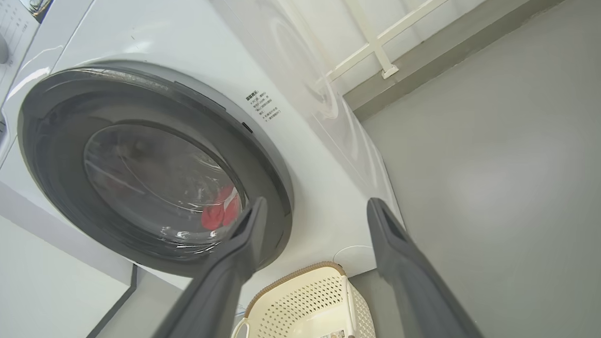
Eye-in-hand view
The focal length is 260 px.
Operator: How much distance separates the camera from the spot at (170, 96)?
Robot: 0.327 m or so.
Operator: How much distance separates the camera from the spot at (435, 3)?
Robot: 1.058 m or so.
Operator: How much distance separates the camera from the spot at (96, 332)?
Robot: 1.531 m or so.
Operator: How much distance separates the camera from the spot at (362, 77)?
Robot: 1.329 m or so.
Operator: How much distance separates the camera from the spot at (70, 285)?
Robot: 1.448 m or so.
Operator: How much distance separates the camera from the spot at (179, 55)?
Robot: 0.347 m or so.
